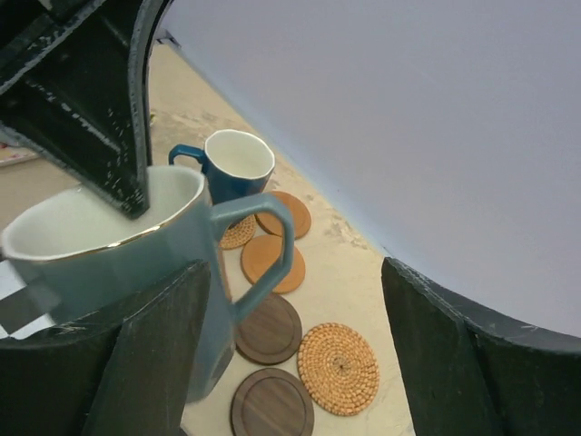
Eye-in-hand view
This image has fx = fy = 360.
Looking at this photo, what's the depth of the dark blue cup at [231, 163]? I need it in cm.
About 45.3 cm.
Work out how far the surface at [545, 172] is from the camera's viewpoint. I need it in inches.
About 16.5 in.
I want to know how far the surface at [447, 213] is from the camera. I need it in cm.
About 52.1 cm.
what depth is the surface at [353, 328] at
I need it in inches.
About 18.6 in.
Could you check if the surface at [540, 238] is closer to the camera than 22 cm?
No.
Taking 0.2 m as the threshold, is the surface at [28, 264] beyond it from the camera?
No.
